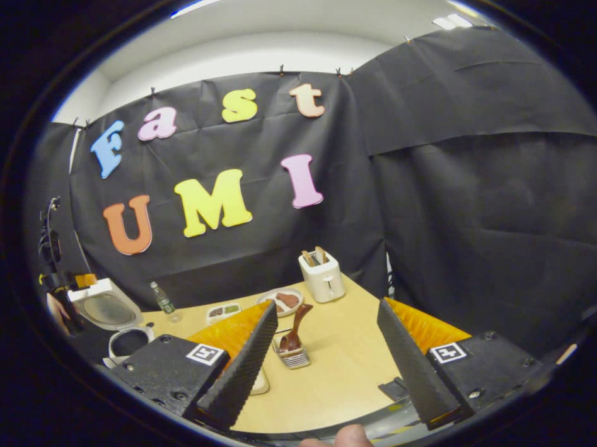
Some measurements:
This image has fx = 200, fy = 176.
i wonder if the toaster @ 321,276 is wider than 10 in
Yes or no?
No

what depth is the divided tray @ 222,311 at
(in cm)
71.4

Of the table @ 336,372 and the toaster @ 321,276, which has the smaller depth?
table

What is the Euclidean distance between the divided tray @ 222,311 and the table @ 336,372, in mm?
578

